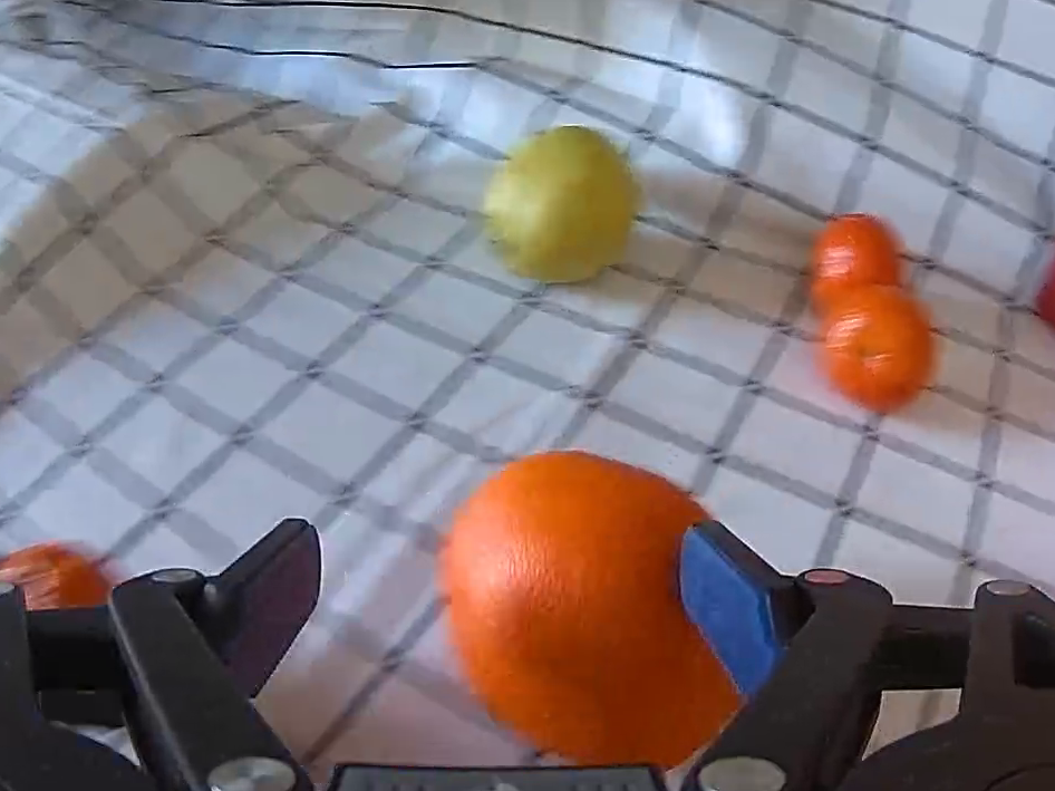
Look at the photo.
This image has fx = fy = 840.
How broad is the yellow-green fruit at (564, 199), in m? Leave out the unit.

0.060

